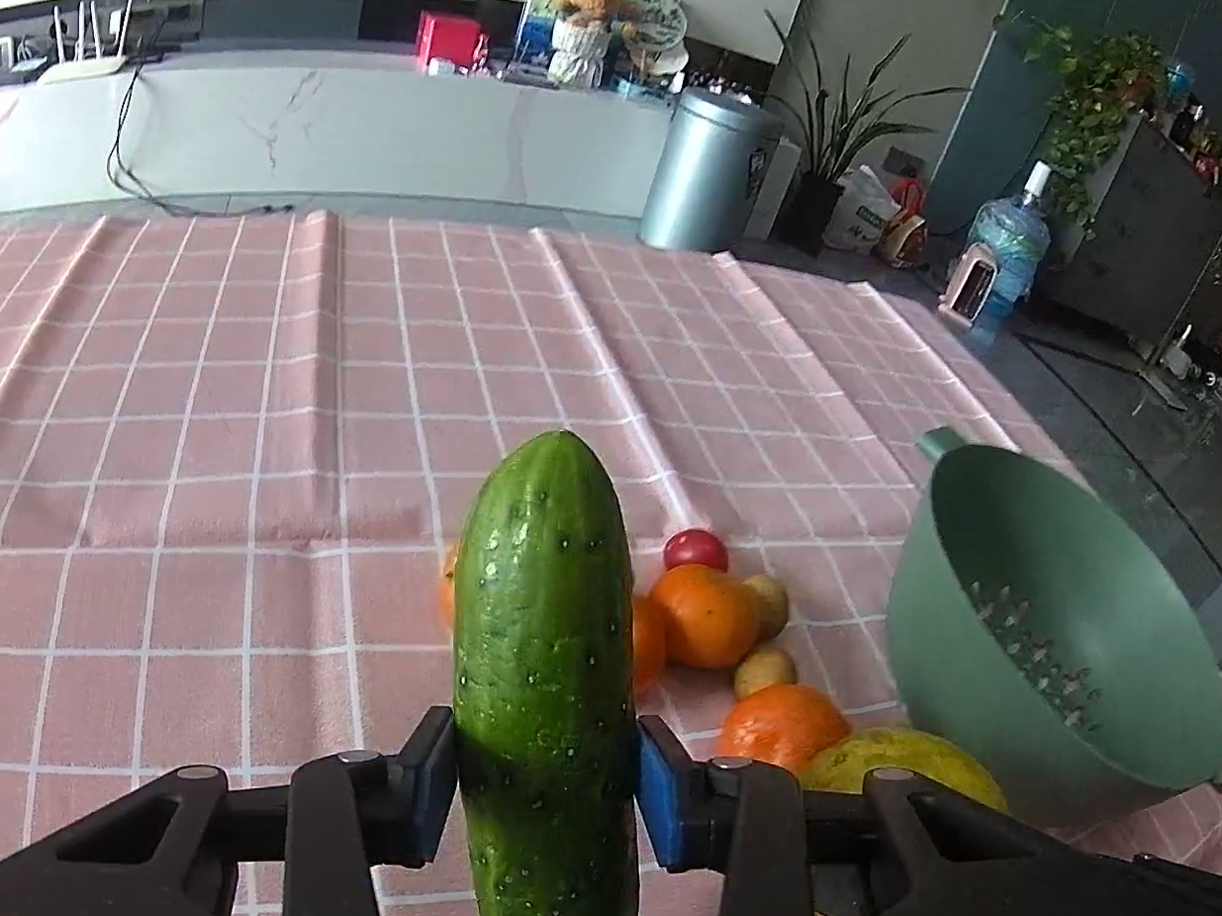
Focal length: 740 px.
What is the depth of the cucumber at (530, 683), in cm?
13.4
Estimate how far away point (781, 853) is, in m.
0.076
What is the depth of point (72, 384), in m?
0.323
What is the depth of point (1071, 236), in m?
2.042
